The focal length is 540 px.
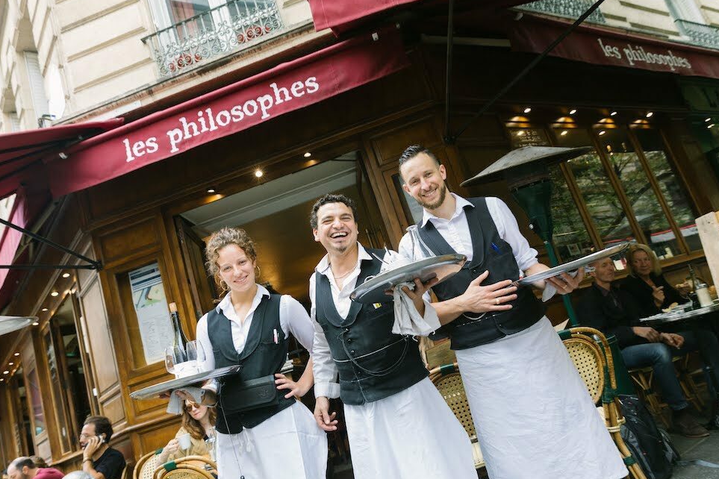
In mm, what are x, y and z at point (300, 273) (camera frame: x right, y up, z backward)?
(-1487, -854, -13629)

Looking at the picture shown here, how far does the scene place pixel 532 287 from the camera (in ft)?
8.43

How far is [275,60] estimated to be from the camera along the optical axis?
20.0 ft

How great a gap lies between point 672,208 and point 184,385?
8.64 m

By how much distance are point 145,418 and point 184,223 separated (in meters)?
2.35

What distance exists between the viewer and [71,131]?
17.0ft

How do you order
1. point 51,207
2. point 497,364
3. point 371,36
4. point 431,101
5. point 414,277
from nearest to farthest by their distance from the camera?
point 414,277, point 497,364, point 371,36, point 431,101, point 51,207

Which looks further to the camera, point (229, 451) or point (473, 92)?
point (473, 92)

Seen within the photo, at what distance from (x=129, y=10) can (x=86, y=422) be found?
5099 mm

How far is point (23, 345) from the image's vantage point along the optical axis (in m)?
11.5

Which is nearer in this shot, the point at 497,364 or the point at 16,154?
the point at 497,364

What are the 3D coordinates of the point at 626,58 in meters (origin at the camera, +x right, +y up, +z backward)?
(2.93, 1.99, -5.99)

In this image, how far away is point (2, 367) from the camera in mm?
13509

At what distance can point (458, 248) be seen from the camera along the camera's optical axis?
2.47m

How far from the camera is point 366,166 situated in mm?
6174

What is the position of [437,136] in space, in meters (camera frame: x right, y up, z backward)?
(0.86, 1.14, -5.98)

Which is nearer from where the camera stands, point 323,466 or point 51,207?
point 323,466

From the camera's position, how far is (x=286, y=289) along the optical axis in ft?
48.5

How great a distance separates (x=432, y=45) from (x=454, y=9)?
102cm

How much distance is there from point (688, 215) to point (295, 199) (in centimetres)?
627

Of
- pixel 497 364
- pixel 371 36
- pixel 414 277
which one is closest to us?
pixel 414 277

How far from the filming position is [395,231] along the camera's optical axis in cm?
597

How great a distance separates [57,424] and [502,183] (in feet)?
29.0
